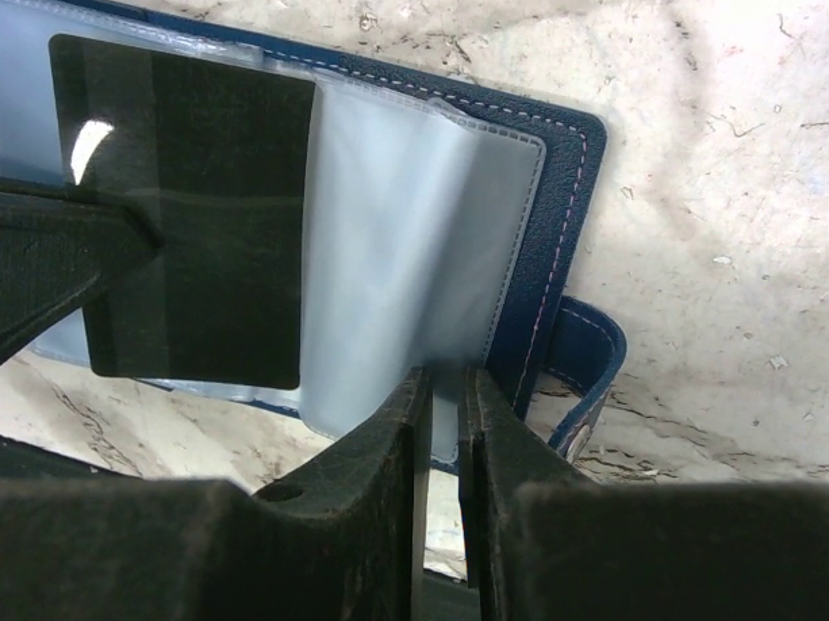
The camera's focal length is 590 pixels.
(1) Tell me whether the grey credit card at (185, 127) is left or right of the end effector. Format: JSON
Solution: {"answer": "left"}
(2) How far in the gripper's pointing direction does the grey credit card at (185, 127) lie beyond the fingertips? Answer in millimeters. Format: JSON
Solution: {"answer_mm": 31}
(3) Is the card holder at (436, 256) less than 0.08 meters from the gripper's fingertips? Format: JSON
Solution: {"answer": true}
